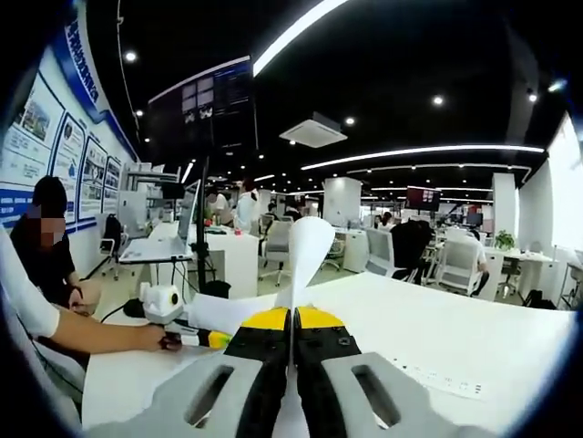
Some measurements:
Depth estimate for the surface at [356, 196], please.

around 564.1 centimeters

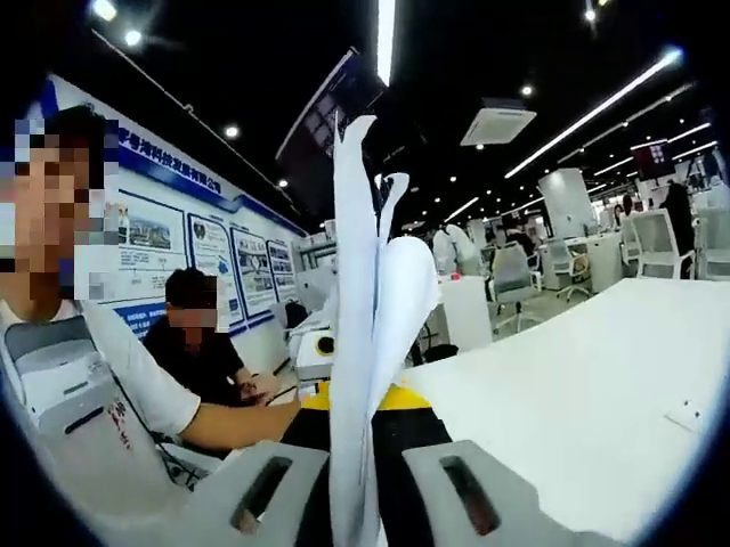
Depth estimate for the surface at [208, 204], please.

around 209.0 centimeters

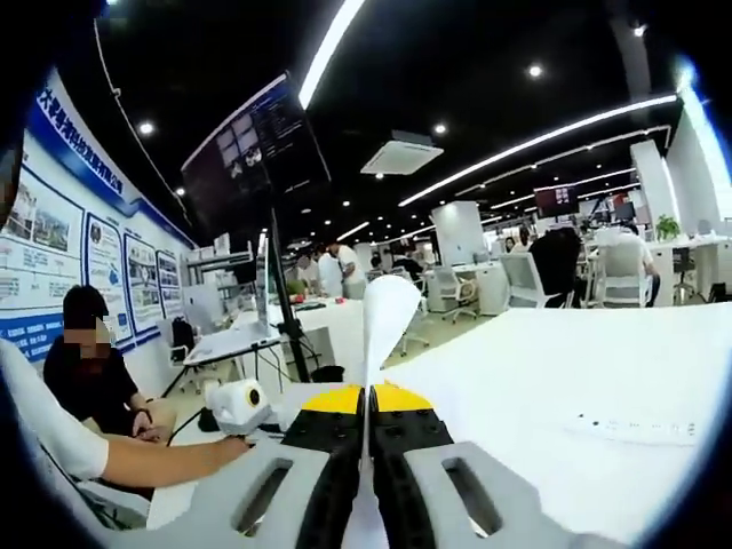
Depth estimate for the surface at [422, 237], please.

around 543.3 centimeters

